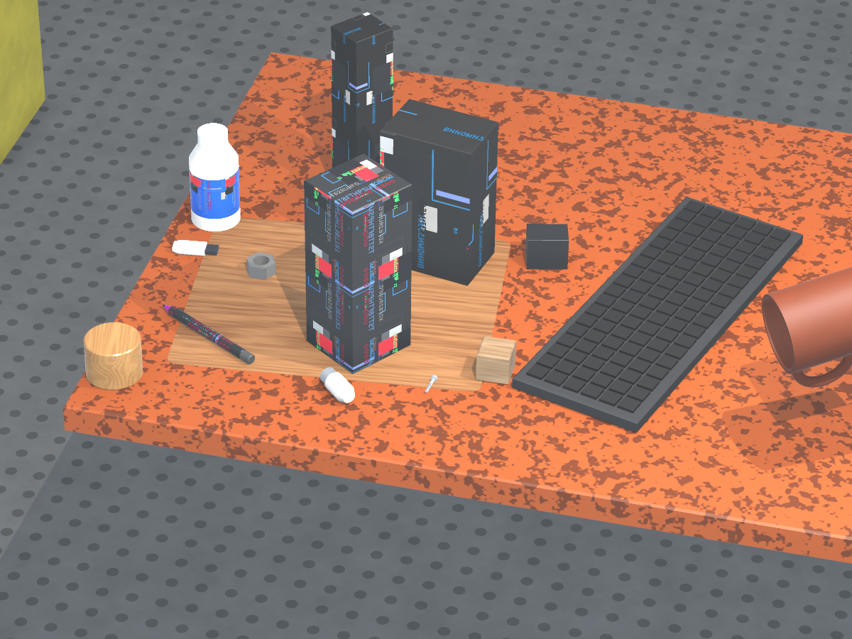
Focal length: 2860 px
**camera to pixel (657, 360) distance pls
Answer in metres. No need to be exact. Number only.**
2.7

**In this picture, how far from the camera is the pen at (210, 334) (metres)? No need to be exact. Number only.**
2.7

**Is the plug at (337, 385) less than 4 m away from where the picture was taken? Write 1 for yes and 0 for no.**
1

